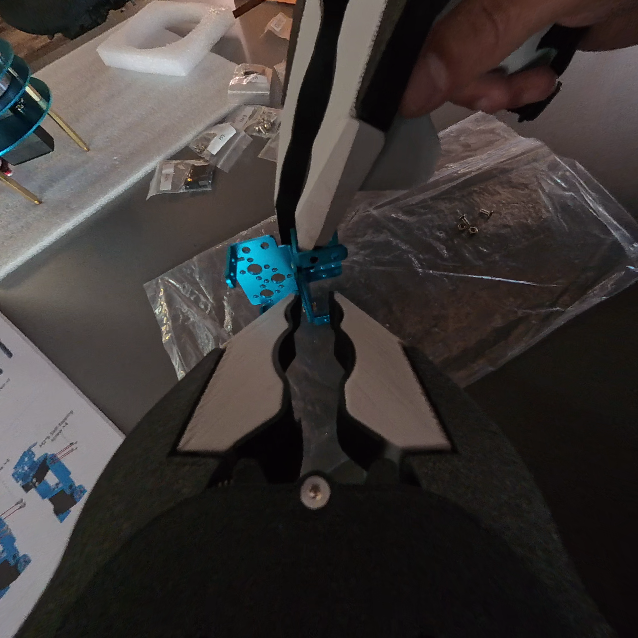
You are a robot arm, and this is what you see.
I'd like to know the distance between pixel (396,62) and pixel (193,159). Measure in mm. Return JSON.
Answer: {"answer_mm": 237}
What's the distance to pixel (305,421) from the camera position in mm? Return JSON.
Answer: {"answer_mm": 155}
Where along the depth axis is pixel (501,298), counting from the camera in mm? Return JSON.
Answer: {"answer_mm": 168}
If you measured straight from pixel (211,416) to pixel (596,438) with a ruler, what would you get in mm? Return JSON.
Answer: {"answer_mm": 184}
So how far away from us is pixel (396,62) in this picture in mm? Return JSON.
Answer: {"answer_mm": 77}
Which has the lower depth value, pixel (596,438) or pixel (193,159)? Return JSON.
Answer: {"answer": "pixel (596,438)"}
